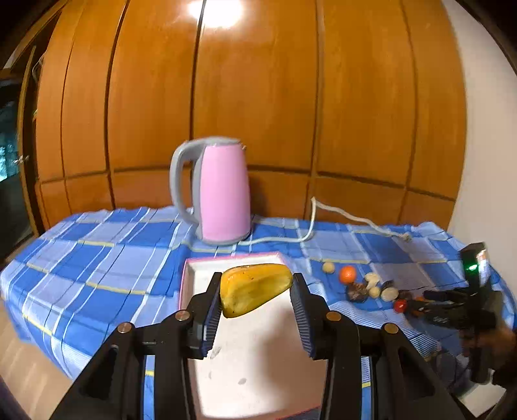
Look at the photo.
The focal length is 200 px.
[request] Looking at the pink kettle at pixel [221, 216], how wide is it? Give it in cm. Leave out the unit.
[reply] 17.5
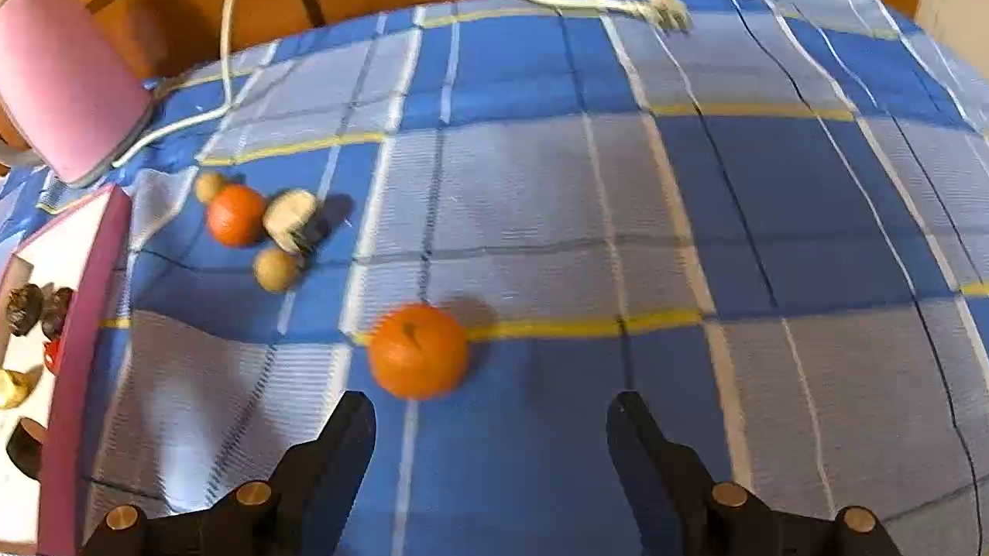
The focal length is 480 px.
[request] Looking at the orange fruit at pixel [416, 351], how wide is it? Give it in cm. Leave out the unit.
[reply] 4.0
